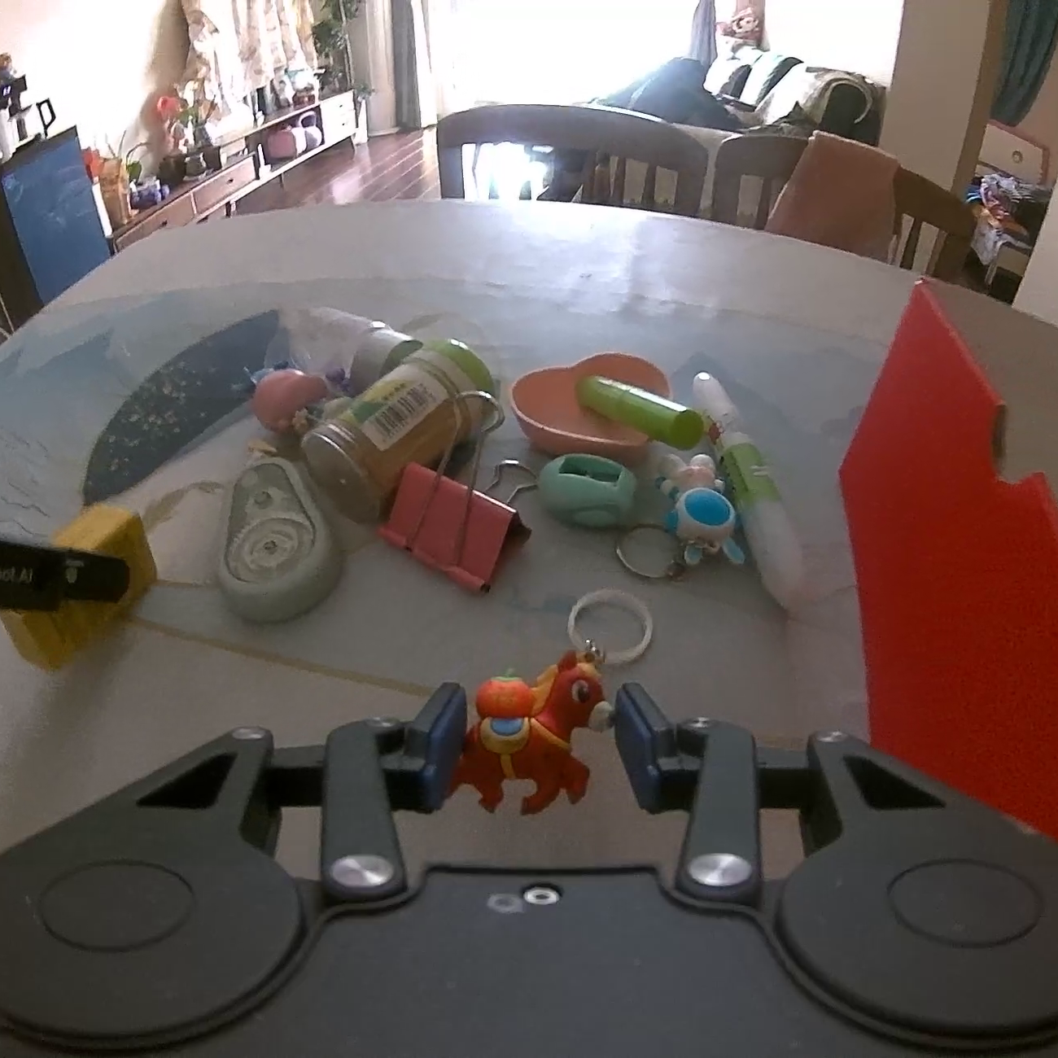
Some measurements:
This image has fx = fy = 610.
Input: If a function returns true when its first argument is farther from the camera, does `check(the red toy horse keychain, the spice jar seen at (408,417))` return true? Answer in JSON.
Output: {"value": "no"}
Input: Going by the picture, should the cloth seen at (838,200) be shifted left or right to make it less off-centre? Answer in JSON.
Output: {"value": "left"}
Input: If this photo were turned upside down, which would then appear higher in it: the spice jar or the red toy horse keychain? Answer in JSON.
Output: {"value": "the red toy horse keychain"}
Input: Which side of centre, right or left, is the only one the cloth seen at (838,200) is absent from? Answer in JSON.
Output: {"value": "left"}
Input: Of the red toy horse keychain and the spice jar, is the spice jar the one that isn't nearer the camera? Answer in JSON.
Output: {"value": "yes"}
